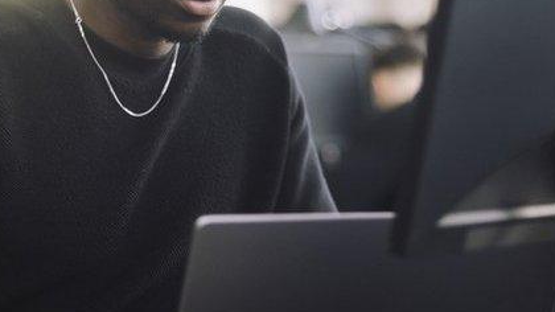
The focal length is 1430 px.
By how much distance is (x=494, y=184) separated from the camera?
2.72 feet

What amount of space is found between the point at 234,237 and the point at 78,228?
49 cm

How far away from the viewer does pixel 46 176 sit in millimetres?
1280

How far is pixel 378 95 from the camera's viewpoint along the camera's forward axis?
4.05 metres

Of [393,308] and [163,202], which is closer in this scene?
[393,308]

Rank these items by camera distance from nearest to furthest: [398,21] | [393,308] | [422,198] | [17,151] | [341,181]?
[422,198] < [393,308] < [17,151] < [341,181] < [398,21]

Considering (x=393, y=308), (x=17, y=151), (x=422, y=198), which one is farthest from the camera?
(x=17, y=151)

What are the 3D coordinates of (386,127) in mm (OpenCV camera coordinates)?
(259, -68, 3413)

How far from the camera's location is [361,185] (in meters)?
3.53

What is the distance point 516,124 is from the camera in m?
0.81

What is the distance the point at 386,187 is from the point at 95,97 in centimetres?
214

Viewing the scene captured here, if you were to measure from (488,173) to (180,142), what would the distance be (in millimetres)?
600

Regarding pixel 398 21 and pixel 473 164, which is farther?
pixel 398 21

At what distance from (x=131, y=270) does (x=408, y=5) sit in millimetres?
4116

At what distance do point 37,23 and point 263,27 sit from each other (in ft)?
0.88

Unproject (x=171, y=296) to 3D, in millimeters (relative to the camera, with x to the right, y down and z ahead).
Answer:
(-101, 133, 1361)

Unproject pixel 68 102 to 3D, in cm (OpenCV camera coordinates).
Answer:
(-19, -5, 131)

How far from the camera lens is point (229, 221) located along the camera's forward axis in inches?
32.7

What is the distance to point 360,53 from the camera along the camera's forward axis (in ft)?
13.7

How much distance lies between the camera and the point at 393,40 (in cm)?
429

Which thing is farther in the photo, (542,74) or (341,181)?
(341,181)

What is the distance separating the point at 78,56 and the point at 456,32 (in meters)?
0.63

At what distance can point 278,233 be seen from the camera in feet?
2.84
